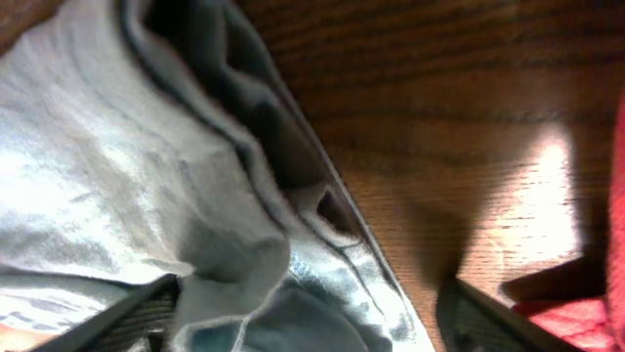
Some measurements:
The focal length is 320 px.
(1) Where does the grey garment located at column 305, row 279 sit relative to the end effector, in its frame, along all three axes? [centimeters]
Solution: left: 0.1 centimetres, up: 0.7 centimetres and back: 0.2 centimetres
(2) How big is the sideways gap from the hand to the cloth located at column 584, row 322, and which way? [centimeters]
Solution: right: 6.8 centimetres
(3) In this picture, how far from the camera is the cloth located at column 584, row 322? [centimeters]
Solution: roughly 7.8 centimetres
